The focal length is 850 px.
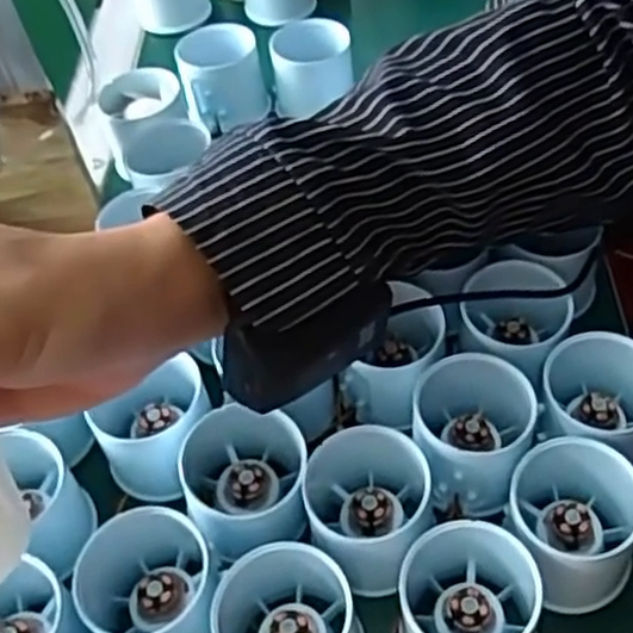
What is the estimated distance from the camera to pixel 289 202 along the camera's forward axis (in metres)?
0.314

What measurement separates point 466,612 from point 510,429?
3.71 inches

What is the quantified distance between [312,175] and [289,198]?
0.047ft

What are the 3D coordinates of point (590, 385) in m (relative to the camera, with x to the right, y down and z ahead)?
(0.130, 0.032, 0.398)

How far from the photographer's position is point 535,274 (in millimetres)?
402

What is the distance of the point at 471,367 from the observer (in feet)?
1.231

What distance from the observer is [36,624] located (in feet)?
1.142

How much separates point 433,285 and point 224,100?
228 millimetres

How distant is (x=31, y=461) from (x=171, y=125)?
0.212 m

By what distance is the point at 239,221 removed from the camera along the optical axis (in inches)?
12.05

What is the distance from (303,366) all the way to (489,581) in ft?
0.414

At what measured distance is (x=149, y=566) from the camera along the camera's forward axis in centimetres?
37.1

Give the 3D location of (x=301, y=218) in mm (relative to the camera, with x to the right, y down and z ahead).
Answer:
(-5, -37, 315)

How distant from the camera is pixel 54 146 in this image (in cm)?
45.8

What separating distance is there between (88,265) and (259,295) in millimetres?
58

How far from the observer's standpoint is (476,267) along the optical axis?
1.323 ft

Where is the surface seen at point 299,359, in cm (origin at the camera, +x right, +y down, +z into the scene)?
(-0.6, 1.5, 30.6)

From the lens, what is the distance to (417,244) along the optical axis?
1.193ft
